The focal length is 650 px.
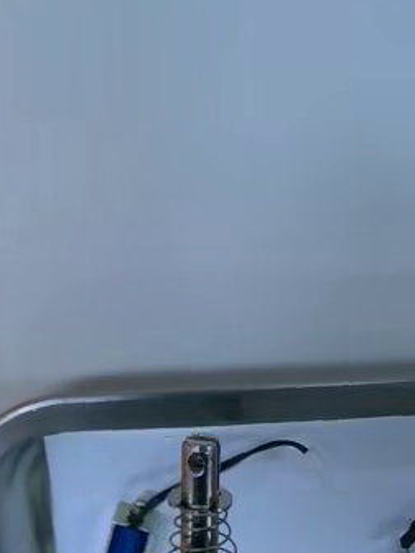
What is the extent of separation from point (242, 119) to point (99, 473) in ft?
0.44

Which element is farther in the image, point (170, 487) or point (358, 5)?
point (170, 487)

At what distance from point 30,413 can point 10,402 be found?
34mm

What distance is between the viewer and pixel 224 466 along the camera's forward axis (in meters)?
0.23

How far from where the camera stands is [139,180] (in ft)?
0.70

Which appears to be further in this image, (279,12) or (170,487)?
(170,487)

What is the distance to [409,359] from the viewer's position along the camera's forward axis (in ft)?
0.77

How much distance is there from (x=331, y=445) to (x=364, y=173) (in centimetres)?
9.9

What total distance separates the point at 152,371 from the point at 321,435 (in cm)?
6.7

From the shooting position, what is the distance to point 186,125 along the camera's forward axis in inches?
8.34

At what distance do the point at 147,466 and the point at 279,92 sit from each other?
0.14 m

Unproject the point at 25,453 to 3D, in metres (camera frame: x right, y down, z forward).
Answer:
(-0.062, 0.060, 0.215)

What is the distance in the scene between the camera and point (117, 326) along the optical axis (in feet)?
0.73

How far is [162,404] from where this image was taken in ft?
0.65

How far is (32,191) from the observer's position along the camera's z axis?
8.33 inches

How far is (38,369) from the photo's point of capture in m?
0.22

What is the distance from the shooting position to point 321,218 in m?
0.22

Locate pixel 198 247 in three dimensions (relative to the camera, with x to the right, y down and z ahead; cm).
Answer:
(-0.3, -0.9, 22.0)

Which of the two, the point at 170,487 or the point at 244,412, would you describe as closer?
the point at 244,412

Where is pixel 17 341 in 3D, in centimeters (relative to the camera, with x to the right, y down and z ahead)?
(-6.5, 2.3, 22.1)

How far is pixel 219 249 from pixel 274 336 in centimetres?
3.7
